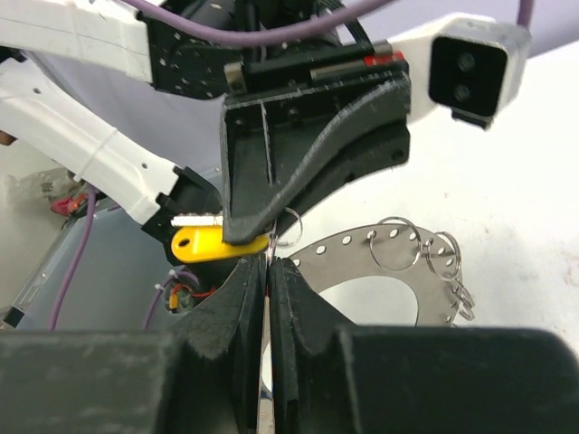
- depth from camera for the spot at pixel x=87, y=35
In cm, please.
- 28.8 cm
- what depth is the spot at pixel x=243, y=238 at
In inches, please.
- 6.7 in
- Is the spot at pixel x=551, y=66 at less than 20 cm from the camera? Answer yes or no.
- no
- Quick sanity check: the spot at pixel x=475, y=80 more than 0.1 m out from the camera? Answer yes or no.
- yes
